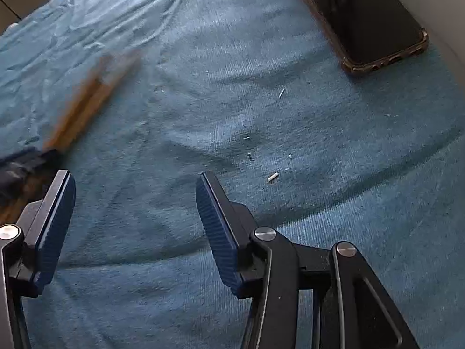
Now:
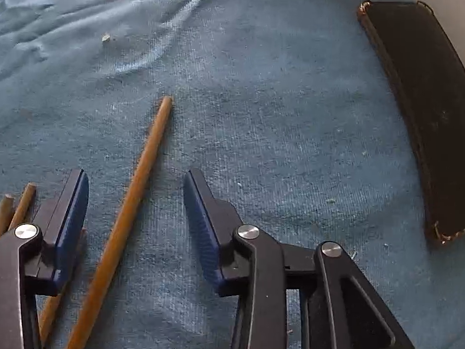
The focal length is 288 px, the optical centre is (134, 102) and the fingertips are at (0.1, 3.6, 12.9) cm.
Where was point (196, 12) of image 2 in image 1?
[182, 1]
